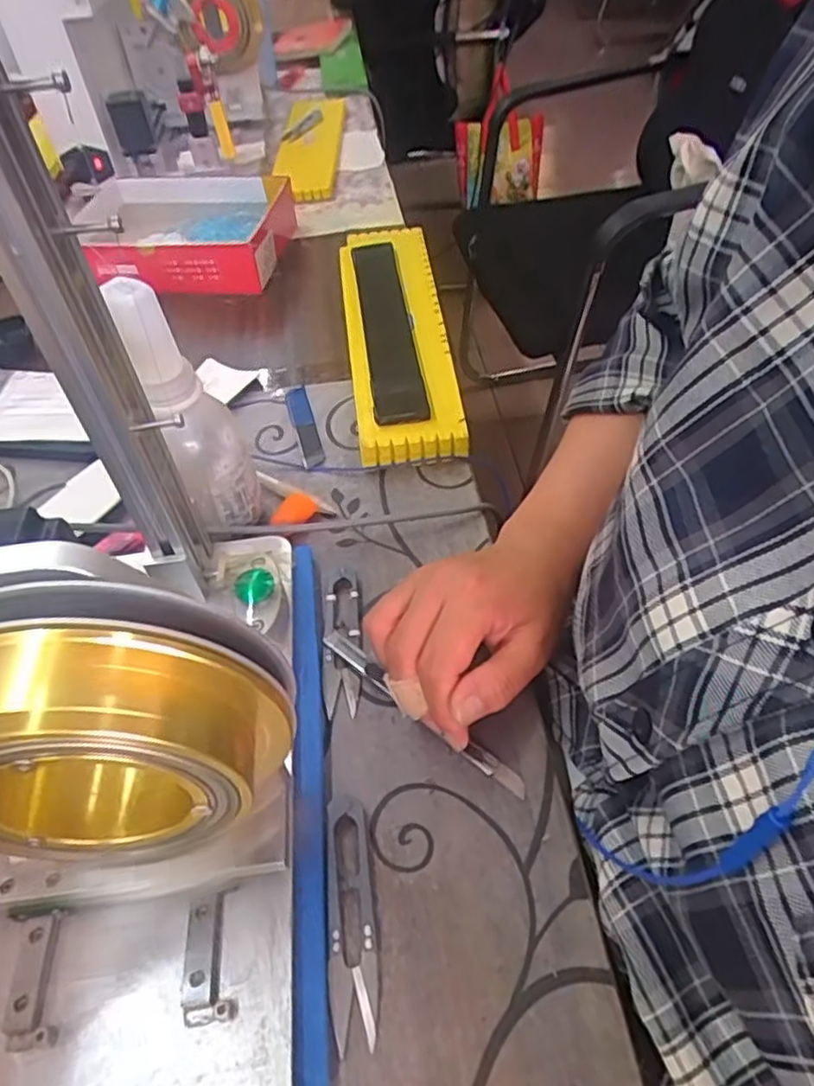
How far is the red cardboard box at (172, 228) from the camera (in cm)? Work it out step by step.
Edges: (77, 234), (296, 234)
True size ≈ 24.4 cm
Size in the image = 296 - 77 = 219 px
Focal length ≈ 680 px
Depth = focal length * true size / size in the image = 680 * 24.4 / 219 = 75.8 cm
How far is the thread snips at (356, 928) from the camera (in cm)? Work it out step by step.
Edges: (339, 795), (344, 1059)
True size ≈ 12.2 cm
Size in the image = sqrt((344 - 339)^2 + (1059 - 795)^2) = 264 px
Depth = focal length * true size / size in the image = 680 * 12.2 / 264 = 31.4 cm
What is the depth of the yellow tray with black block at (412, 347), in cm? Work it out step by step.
Edges: (389, 229), (416, 462)
True size ≈ 21.2 cm
Size in the image = sqrt((416 - 389)^2 + (462 - 229)^2) = 235 px
Depth = focal length * true size / size in the image = 680 * 21.2 / 235 = 61.3 cm
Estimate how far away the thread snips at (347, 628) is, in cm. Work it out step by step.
Edges: (349, 570), (349, 716)
True size ≈ 9.0 cm
Size in the image = 716 - 570 = 146 px
Depth = focal length * true size / size in the image = 680 * 9.0 / 146 = 41.9 cm
